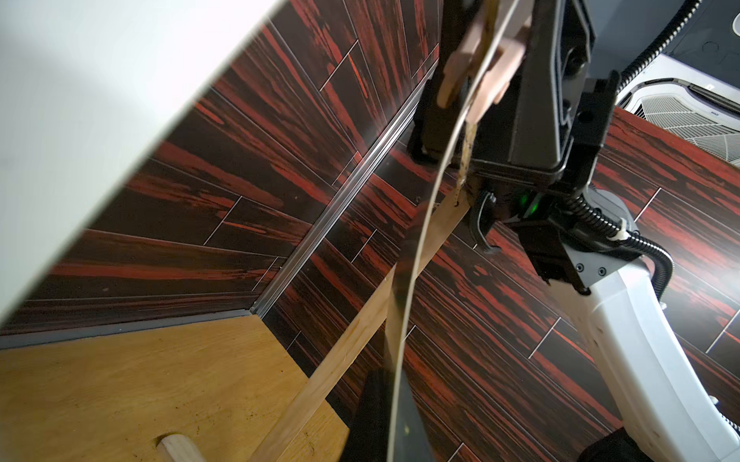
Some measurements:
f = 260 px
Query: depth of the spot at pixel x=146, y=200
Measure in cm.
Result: 36.2 cm.
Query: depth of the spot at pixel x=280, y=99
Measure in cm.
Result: 41.5 cm.
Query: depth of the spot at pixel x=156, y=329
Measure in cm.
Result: 47.1 cm.
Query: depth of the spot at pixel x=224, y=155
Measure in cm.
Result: 40.4 cm.
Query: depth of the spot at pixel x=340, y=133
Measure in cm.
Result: 57.2 cm.
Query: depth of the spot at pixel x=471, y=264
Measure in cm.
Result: 61.0 cm.
